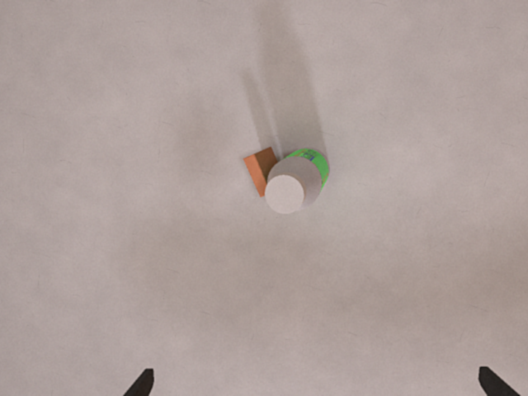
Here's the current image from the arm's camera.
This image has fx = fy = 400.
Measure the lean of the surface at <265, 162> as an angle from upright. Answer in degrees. 0°
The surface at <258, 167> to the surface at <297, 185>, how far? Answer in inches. 2.9 inches
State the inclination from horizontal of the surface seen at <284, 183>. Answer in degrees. 0°
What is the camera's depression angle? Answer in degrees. 70°
